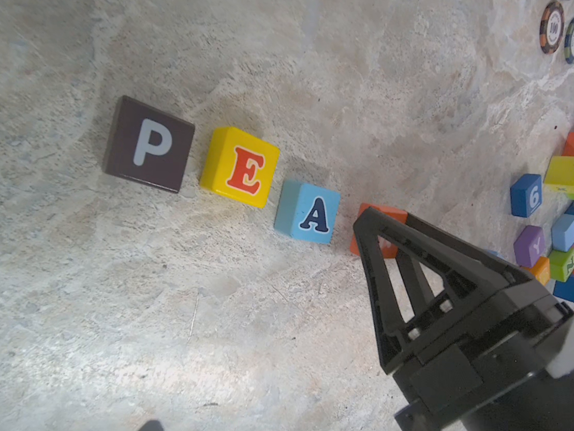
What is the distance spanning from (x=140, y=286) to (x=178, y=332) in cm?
3.2

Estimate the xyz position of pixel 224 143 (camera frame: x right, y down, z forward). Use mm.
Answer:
(-28, -29, 155)

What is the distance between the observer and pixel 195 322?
0.180m

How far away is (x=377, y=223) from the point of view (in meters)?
0.189

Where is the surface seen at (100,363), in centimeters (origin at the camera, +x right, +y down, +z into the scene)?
(-8.5, 6.4, 15.8)

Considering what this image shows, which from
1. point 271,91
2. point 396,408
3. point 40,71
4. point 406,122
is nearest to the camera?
point 40,71

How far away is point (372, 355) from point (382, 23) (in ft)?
0.709

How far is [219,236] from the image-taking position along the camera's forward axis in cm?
17.9

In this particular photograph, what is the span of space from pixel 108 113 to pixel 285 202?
0.301ft

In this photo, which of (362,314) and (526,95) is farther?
(526,95)

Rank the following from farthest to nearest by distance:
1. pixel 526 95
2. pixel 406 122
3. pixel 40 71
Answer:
pixel 526 95, pixel 406 122, pixel 40 71

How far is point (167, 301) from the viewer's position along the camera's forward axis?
0.559ft

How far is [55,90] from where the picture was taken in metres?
0.134

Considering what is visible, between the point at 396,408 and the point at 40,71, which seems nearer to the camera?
the point at 40,71

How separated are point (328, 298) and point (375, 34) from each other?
0.156 m

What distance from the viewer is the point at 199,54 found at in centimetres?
16.0

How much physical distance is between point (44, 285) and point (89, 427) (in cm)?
6.9

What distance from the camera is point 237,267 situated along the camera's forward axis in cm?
18.8

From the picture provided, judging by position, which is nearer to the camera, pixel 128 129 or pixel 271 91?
pixel 128 129

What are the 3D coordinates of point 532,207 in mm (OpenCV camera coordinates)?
(239, -6, 335)

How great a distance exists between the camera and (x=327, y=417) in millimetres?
249

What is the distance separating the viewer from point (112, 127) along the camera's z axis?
0.463 ft

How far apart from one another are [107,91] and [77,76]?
0.42 inches
